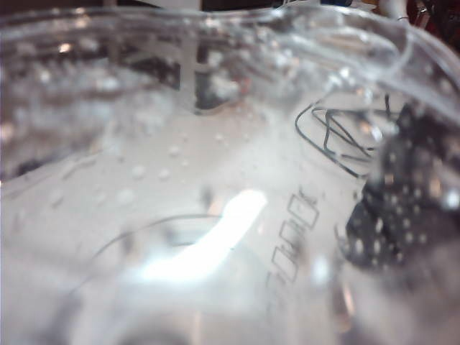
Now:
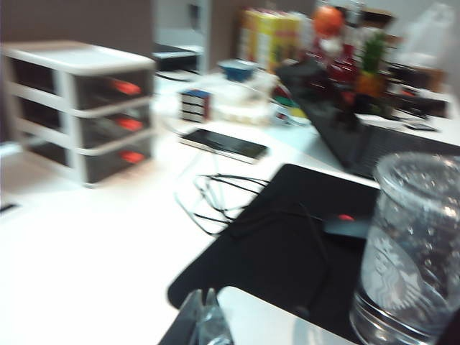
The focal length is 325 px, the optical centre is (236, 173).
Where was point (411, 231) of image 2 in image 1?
out of view
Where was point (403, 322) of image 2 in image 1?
out of view
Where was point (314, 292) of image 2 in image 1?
out of view
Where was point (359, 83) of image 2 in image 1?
out of view
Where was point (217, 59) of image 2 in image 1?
out of view
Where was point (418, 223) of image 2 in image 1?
out of view
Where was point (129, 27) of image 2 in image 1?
out of view
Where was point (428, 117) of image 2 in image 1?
out of view
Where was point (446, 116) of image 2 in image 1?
out of view
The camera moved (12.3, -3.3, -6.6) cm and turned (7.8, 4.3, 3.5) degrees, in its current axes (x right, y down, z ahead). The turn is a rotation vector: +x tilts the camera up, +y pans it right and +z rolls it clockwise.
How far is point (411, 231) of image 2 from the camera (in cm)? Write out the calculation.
In image 1: out of view, so can't triangulate
Depth by eye ≈ 21.2 cm
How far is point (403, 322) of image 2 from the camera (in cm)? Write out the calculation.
In image 1: out of view, so can't triangulate
Depth by eye ≈ 24.1 cm
